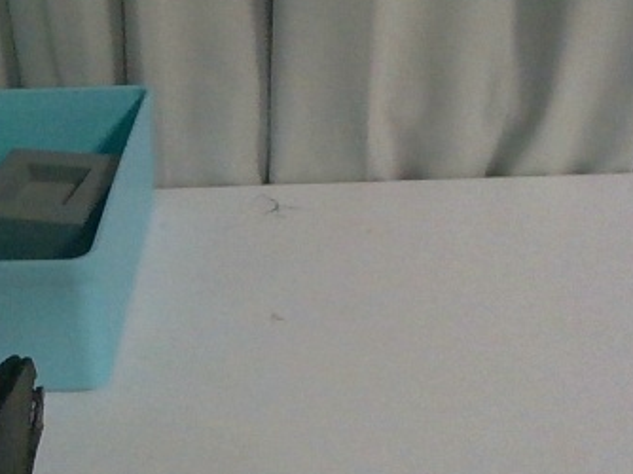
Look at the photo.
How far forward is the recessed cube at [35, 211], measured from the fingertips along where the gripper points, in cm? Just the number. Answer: 33.1
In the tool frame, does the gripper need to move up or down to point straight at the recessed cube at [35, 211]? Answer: down
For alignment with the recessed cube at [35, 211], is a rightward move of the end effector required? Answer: No.
